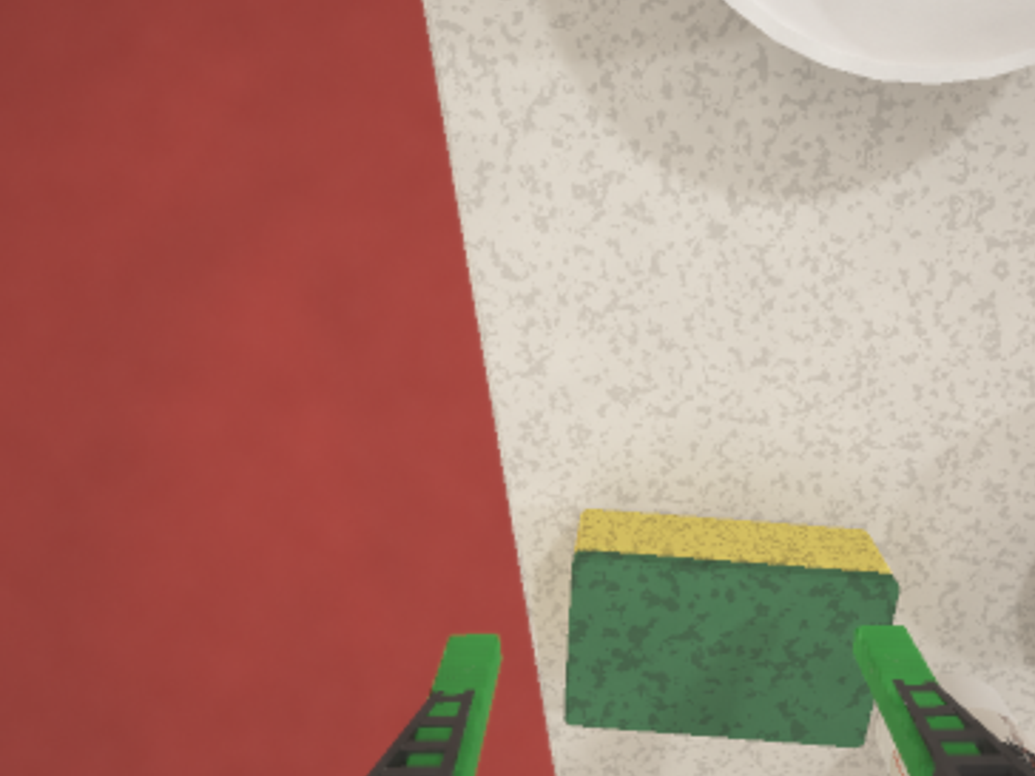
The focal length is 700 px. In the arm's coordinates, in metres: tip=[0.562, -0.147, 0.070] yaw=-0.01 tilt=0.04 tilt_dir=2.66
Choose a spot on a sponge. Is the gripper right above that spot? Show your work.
Sponge: at (723, 626)
Spot straight below the gripper: (667, 493)
Error right in the image ≈ 0.015 m
Error up in the image ≈ -0.025 m
Image right, in the arm's axes = (cos(yaw), sin(yaw)) = (cos(-0.01), sin(-0.01)) = (1.000, -0.010)
Image up, in the arm's axes = (-sin(yaw), cos(yaw)) = (0.010, 1.000)
Move = error right × image right + error up × image up = 0.015 × (1.000, -0.010) + (-0.025) × (0.010, 1.000) = (0.015, -0.025) m
Goal = tip + move = (0.562, -0.147) + (0.015, -0.025) = (0.577, -0.172) m
Distance to move = √(0.015² + (-0.025)²) = 0.029 m
Lined up (within 0.02 m)? 0.029 ≥ 0.02, so no
